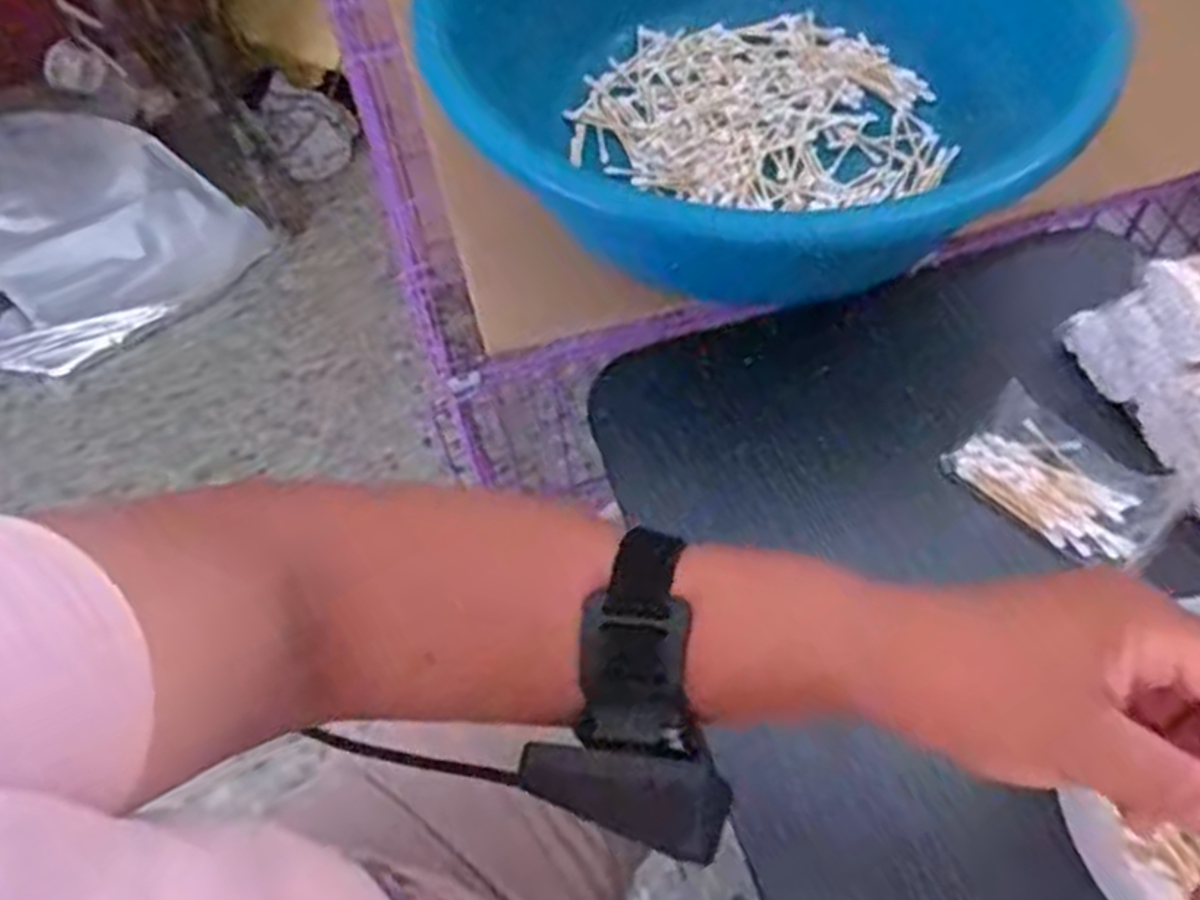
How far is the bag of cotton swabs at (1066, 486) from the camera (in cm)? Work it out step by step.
Edge pixels: (971, 434), (1161, 548)
Real size ~ 12.2 cm
Apparent size = sqrt((1161 - 971)**2 + (548 - 434)**2) = 222 px
Focal length ~ 1010 px
Distance = focal length * real size / apparent size = 1010 * 12.2 / 222 = 55.5 cm
